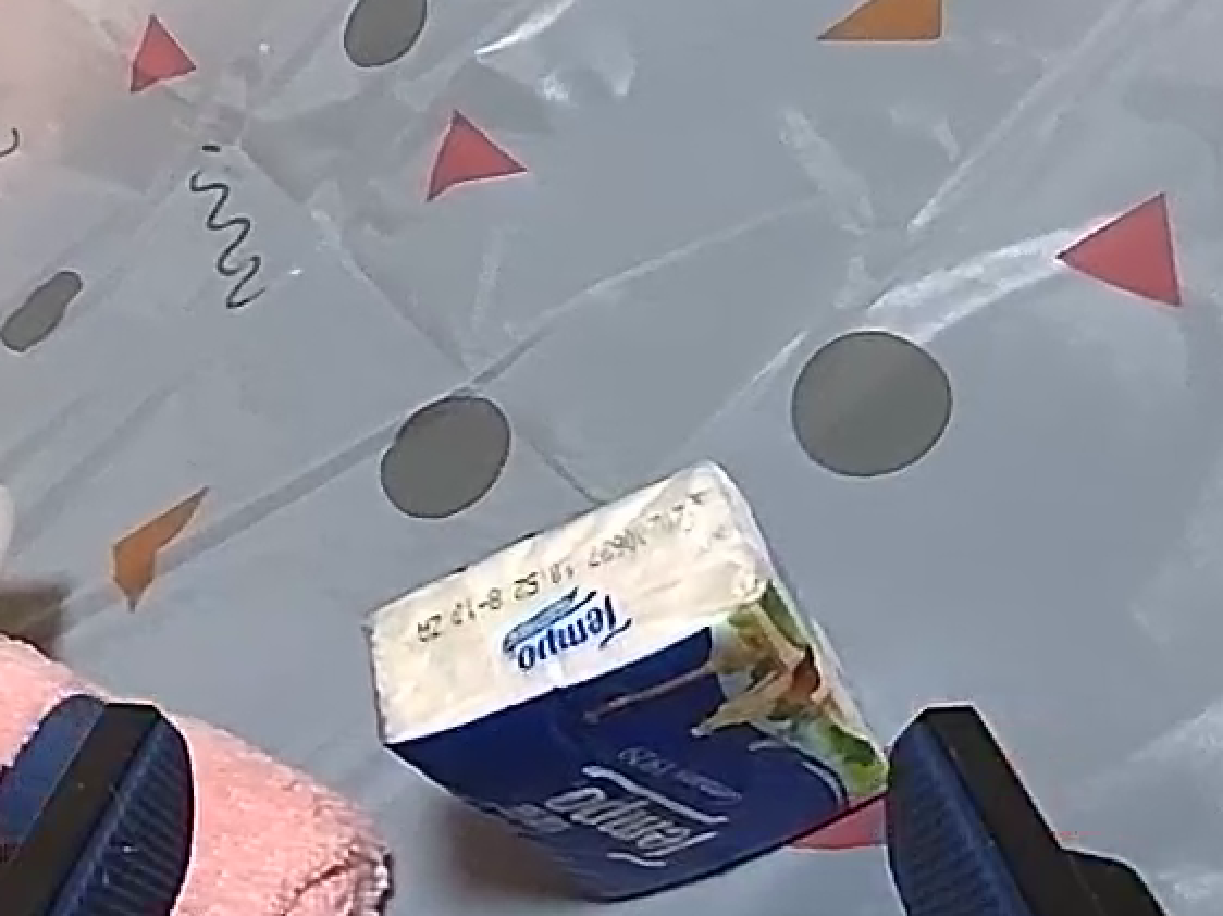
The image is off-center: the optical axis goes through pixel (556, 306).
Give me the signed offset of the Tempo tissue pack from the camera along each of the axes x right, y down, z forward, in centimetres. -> [1.3, 4.1, 16.1]
